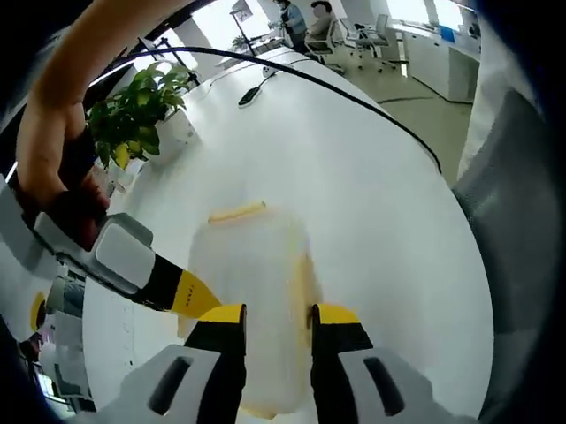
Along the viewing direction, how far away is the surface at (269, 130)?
Approx. 36.3 cm
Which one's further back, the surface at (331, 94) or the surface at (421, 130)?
The surface at (421, 130)
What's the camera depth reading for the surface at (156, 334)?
Approx. 22.9 cm
